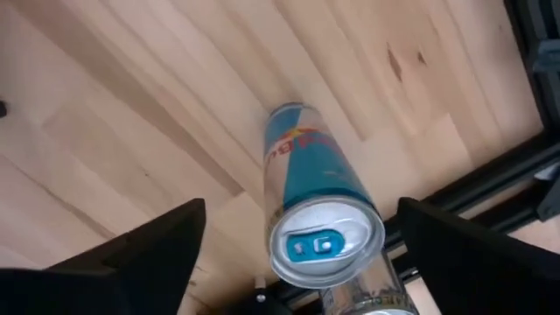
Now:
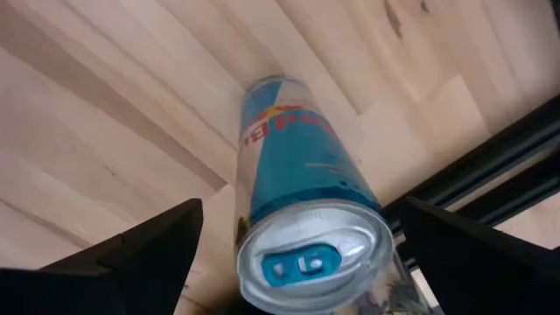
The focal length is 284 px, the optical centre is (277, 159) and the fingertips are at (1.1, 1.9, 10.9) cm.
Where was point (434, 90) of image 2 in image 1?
[427, 126]
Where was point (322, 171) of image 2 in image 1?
[334, 176]
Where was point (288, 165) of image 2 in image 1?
[310, 173]
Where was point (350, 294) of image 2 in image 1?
[348, 275]
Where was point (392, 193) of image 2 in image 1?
[389, 210]
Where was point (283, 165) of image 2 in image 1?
[307, 173]
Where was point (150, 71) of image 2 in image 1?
[190, 89]
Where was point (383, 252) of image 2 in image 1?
[375, 242]
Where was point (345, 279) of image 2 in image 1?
[346, 262]
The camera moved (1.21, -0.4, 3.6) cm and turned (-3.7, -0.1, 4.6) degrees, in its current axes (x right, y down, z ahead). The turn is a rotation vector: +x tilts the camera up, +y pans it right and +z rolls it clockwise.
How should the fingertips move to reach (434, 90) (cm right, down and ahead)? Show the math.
Match in image 1: (427, 126)
Lens distortion: small
Without the rotation = (427, 126) rotated by (3.7, 0.1, -4.6) degrees = (425, 95)
Disparity in x = 425 - 434 = -9 px, too small to triangulate
Depth by eye: about 20.8 cm
Right of the camera = (x - centre x) * depth / focal length = (434 - 277) * 20.8 / 284 = 11.5 cm
Down from the camera = (y - centre y) * depth / focal length = (90 - 159) * 20.8 / 284 = -5.1 cm
From the fingertips = (right, down, depth) - fingertips = (11.5, -5.1, 20.8) - (1.1, 1.9, 10.9) = (10.4, -7.0, 9.9) cm
If I closed now, would that point be between the fingertips? no
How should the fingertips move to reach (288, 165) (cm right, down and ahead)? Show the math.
Match in image 1: (310, 173)
Lens distortion: small
Without the rotation = (310, 173) rotated by (3.7, 0.1, -4.6) degrees = (311, 152)
Disparity in x = 311 - 288 = 23 px
Pixels from centre = 311 - 277 = 34 px
Depth = (focal length * move right - pixels from centre * move ahead) / disparity = (284 * 1.21 - 34 * 3.6) / 23 = (343.64 - 122.4) / 23 = 221.24 / 23 = 9.6 cm
Right of the camera = (x - centre x) * depth / focal length = (288 - 277) * 9.6 / 284 = 0.4 cm
Down from the camera = (y - centre y) * depth / focal length = (165 - 159) * 9.6 / 284 = 0.2 cm
From the fingertips = (right, down, depth) - fingertips = (0.4, 0.2, 9.6) - (1.1, 1.9, 10.9) = (-0.7, -1.7, -1.3) cm
If I closed now, would that point be between the fingertips? no
